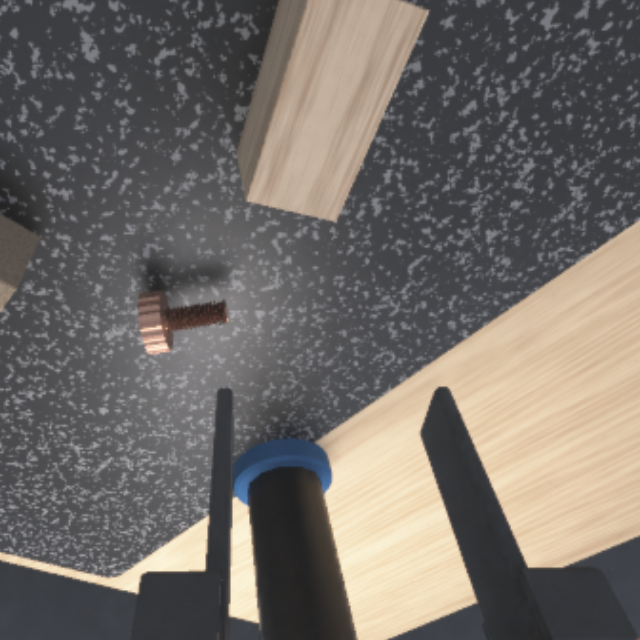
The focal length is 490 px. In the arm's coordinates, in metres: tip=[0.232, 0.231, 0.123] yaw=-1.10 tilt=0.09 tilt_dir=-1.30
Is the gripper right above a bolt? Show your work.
Bolt: pixel (168, 320)
Going straight down, the gripper lands at: (260, 162)
Error right in the image ~ -0.057 m
Error up in the image ~ -0.087 m
Image right, in the arm's axes = (cos(yaw), sin(yaw)) = (cos(-1.10), sin(-1.10)) = (0.454, -0.891)
Image up, in the arm's axes = (-sin(yaw), cos(yaw)) = (0.891, 0.454)
Move = error right * image right + error up * image up = -0.057 * (0.454, -0.891) + (-0.087) * (0.891, 0.454) = (-0.103, 0.011) m
Goal = tip + move = (0.232, 0.231) + (-0.103, 0.011) = (0.129, 0.242) m
Length of the move = sqrt((-0.103)**2 + 0.011**2) = 0.104 m
Lined up (within 0.02 m)? 0.104 >= 0.02, so no
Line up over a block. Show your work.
Block: pixel (322, 88)
Going straight down, the gripper lands at: (260, 162)
Error right in the image ~ 0.017 m
Error up in the image ~ 0.052 m
Image right, in the arm's axes = (cos(yaw), sin(yaw)) = (cos(-1.10), sin(-1.10)) = (0.454, -0.891)
Image up, in the arm's axes = (-sin(yaw), cos(yaw)) = (0.891, 0.454)
Move = error right * image right + error up * image up = 0.017 * (0.454, -0.891) + 0.052 * (0.891, 0.454) = (0.054, 0.008) m
Goal = tip + move = (0.232, 0.231) + (0.054, 0.008) = (0.286, 0.239) m
Length of the move = sqrt(0.054**2 + 0.008**2) = 0.055 m
Already lined up (within 0.02 m)? 0.055 >= 0.02, so no
